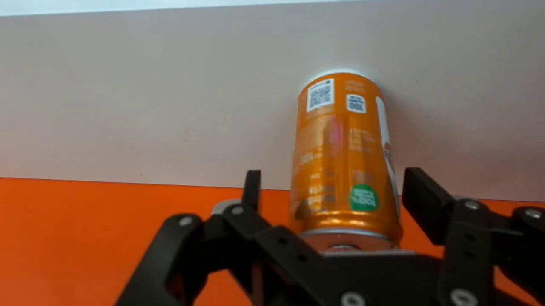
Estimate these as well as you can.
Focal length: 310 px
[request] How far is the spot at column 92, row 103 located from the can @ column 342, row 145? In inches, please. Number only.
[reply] 7.8
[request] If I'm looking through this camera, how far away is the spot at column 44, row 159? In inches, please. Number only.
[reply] 12.5
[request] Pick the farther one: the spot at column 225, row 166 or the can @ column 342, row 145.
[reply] spot at column 225, row 166
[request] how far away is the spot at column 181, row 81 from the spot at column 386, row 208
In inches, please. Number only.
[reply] 6.1
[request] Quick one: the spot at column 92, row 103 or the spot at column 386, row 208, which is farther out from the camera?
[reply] spot at column 92, row 103
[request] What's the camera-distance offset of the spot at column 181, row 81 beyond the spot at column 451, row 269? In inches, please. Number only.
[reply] 5.3
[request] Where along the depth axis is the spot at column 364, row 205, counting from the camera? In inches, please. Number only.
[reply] 5.4
